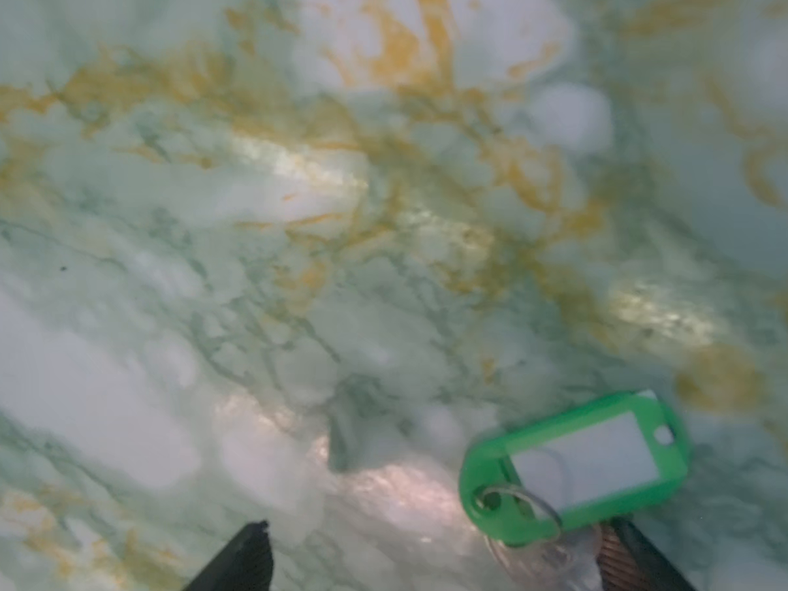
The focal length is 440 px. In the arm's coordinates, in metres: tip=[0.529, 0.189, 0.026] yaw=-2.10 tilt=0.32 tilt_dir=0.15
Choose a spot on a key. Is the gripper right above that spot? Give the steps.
Key: pixel (580, 458)
Going straight down, the gripper lands at: (439, 507)
Gap right in the image ≈ 0.030 m
Gap up in the image ≈ 0.020 m
Image right, in the arm's axes = (cos(yaw), sin(yaw)) = (cos(-2.10), sin(-2.10)) = (-0.505, -0.863)
Image up, in the arm's axes = (-sin(yaw), cos(yaw)) = (0.863, -0.505)
Move = gap right × image right + gap up × image up = 0.030 × (-0.505, -0.863) + 0.020 × (0.863, -0.505) = (0.002, -0.036) m
Target = tip + move = (0.529, 0.189) + (0.002, -0.036) = (0.531, 0.153) m
Length of the move = √(0.002² + (-0.036)²) = 0.036 m
Lined up (within 0.02 m)? 0.036 ≥ 0.02, so no
